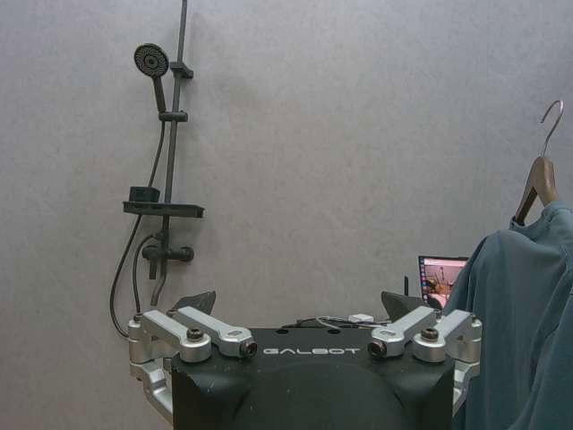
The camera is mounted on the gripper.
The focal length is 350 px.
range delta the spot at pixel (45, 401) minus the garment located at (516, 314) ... 2.9 feet
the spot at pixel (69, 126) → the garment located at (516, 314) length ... 5.2 feet
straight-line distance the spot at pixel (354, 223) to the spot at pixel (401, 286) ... 0.9 feet
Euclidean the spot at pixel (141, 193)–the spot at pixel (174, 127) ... 0.9 feet
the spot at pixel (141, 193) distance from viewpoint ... 4.1 feet
